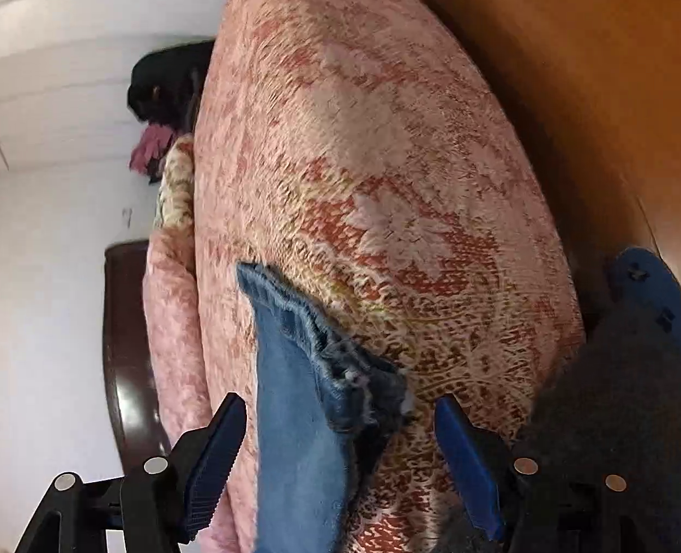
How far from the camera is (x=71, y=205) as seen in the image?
6.445 feet

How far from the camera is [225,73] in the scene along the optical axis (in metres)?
0.588

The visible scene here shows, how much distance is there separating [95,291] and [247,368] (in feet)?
7.192

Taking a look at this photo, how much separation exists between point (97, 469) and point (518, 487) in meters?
2.411

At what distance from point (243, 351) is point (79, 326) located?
2.149 meters

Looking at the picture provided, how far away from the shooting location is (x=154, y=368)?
152.9 centimetres

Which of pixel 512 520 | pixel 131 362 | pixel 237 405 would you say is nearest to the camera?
pixel 512 520

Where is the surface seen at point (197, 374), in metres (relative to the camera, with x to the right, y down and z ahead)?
(-0.424, 0.278, 0.898)

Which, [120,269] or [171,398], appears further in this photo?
[120,269]

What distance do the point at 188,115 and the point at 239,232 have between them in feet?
5.556

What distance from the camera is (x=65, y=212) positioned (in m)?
1.923

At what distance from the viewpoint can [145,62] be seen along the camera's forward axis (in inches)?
54.84

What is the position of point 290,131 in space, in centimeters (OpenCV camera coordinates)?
(-2.8, -8.2, 17.6)

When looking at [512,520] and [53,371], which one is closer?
[512,520]

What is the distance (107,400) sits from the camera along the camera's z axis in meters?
1.627

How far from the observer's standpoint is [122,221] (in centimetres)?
211.8

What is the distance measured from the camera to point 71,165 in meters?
2.054

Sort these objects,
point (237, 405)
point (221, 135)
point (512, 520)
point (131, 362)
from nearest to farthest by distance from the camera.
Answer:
point (512, 520) < point (237, 405) < point (221, 135) < point (131, 362)

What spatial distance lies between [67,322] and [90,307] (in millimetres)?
206

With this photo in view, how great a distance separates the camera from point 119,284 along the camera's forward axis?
188.4 centimetres

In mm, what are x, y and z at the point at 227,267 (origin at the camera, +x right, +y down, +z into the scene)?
(-154, -14, 444)

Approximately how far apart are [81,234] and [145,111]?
3.345ft

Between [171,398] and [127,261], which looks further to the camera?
[127,261]
